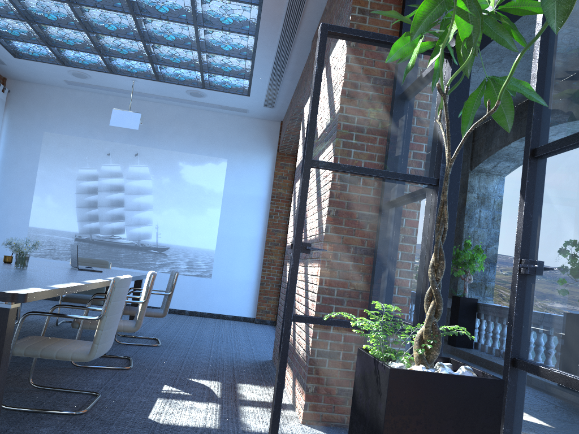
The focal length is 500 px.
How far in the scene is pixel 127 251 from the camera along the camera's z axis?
950cm

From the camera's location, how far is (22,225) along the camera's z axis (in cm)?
929

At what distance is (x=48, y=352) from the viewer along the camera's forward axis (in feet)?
10.6

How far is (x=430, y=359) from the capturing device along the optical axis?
1489mm

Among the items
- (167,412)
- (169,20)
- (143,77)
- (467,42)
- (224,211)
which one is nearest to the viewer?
(467,42)

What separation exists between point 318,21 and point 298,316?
14.1ft

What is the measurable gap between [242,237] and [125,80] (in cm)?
350

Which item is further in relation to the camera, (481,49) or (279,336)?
(279,336)

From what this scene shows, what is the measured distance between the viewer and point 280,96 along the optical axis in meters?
8.48

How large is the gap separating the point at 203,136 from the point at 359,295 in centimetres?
772

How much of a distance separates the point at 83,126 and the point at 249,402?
7365 millimetres

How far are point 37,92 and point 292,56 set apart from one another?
5458mm

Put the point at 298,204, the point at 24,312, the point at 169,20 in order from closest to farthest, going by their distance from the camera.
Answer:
the point at 298,204 → the point at 169,20 → the point at 24,312

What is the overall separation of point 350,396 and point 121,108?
8.47 meters

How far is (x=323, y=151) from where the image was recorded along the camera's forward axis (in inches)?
107

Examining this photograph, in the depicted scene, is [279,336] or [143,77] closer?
[279,336]

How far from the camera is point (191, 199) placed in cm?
970

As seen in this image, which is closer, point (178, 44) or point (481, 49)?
point (481, 49)

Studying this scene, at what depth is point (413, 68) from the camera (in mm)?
2808

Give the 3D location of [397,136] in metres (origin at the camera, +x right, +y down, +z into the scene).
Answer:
(0.60, -0.56, 2.78)

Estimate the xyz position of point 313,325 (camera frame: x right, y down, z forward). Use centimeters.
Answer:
(13, 47, 267)

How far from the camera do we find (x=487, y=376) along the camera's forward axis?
143cm

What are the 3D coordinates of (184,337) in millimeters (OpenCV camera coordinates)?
(-1450, 1392, 6925)
